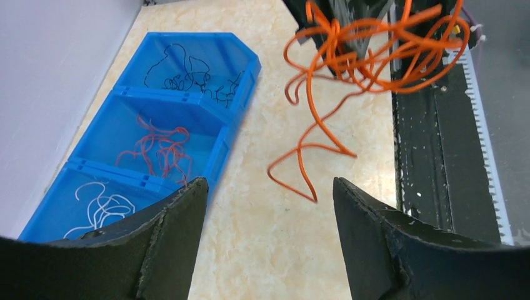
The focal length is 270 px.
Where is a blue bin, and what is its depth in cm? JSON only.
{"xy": [201, 65], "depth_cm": 59.5}
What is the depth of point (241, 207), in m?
0.461
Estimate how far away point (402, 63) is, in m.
0.509
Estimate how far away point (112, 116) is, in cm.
50.6
